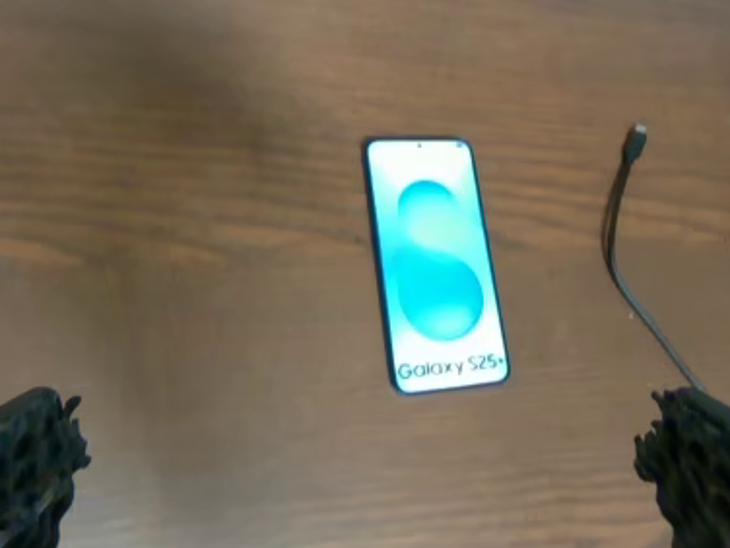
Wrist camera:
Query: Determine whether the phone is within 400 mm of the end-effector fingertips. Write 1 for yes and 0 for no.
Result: 1
